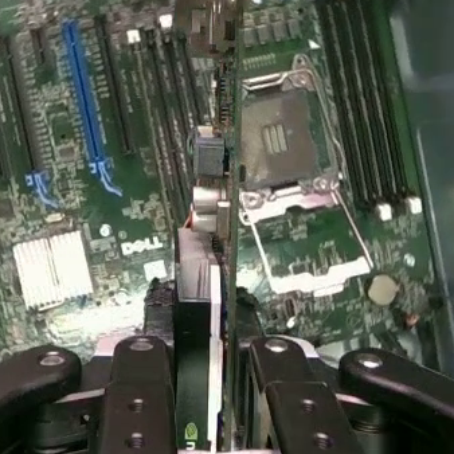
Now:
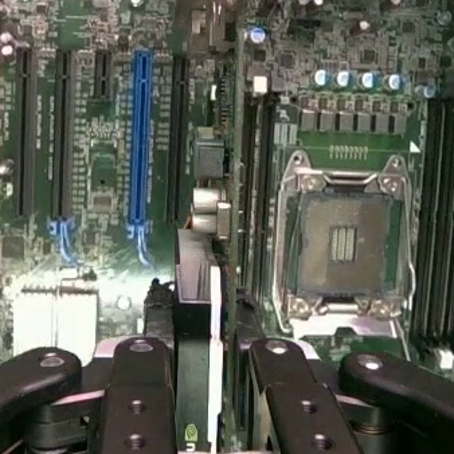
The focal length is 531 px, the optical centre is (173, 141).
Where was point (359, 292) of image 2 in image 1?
[300, 176]
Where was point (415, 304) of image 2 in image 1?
[350, 174]
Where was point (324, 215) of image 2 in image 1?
[253, 118]
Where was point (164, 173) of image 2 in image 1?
[112, 116]
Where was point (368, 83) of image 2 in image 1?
[259, 0]
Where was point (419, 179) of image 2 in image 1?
[325, 69]
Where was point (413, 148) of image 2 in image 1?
[312, 45]
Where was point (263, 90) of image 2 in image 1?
[172, 27]
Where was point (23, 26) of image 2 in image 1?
out of view
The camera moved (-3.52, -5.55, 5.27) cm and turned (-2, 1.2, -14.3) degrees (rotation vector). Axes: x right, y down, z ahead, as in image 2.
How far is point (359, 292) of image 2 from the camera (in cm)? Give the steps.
Match in image 1: (300, 176)
Lens distortion: small
Corrected for the turn = (300, 176) rotated by (2, -1.2, 14.3) degrees = (278, 186)
Disparity in y = 186 − 292 = -106 px
Pixels from centre = 186 − 141 = 45 px
Depth = (focal length × move down − pixels from centre × move ahead) / disparity = (531 × (-5.55) − 45 × 5.27) / (-106) = (-2947.05 − 237.15) / (-106) = -3184.2 / (-106) = 30.0 cm
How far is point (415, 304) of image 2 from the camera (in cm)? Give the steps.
Match in image 1: (350, 174)
Lens distortion: small
Corrected for the turn = (350, 174) rotated by (2, -1.2, 14.3) degrees = (326, 196)
Disparity in y = 196 − 304 = -108 px
Pixels from centre = 196 − 141 = 55 px
Depth = (focal length × move down − pixels from centre × move ahead) / disparity = (531 × (-5.55) − 55 × 5.27) / (-108) = (-2947.05 − 289.85) / (-108) = -3236.9 / (-108) = 30.0 cm
